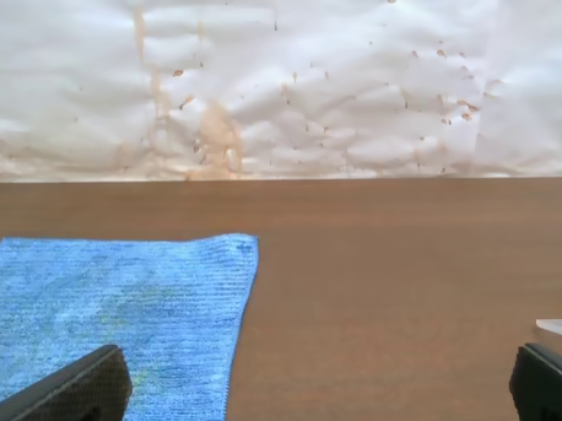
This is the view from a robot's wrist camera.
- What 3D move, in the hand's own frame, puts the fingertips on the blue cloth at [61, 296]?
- 9.8 inches left, 6.1 inches down, 8.5 inches forward.
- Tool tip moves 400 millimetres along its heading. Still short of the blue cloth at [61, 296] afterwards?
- No.
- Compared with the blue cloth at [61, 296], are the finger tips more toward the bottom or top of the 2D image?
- Bottom.
